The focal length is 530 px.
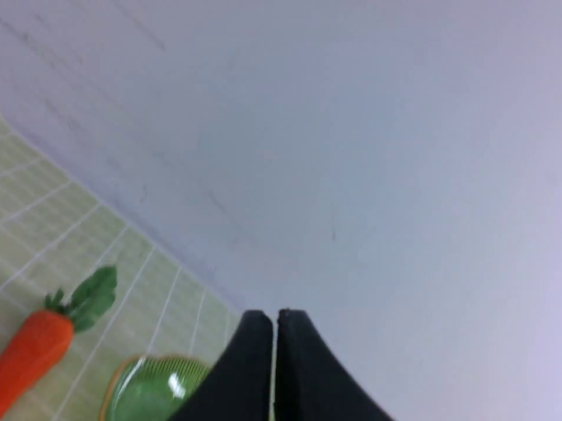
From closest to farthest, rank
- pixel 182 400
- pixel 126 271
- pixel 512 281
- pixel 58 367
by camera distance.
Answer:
pixel 58 367
pixel 182 400
pixel 126 271
pixel 512 281

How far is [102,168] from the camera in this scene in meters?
0.73

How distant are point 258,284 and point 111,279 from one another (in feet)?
1.14

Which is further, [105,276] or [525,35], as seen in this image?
[525,35]

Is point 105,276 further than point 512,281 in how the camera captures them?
No

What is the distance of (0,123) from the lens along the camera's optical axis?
2.286 feet

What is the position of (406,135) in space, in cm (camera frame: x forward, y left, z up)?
(70.7, -16.6, 9.9)

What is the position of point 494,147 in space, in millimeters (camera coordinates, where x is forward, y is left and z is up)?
(711, -281, 84)

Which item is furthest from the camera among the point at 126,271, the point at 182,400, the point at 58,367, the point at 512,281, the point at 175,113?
the point at 512,281

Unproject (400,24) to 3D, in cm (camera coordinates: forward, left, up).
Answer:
(65.9, -14.7, 22.9)

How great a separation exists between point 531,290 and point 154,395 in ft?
1.90

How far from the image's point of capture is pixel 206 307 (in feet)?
2.38

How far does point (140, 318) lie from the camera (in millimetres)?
572

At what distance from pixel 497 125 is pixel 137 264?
0.50 m

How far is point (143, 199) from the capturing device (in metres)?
0.74

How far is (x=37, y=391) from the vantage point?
38.3 centimetres

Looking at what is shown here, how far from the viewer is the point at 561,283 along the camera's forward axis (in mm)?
776

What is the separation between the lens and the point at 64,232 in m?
0.59

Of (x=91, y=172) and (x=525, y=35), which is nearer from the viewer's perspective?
(x=525, y=35)

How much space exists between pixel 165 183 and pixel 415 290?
0.40 m

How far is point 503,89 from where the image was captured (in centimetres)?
68.6

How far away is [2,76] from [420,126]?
550 mm

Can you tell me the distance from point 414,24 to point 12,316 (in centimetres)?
54.8
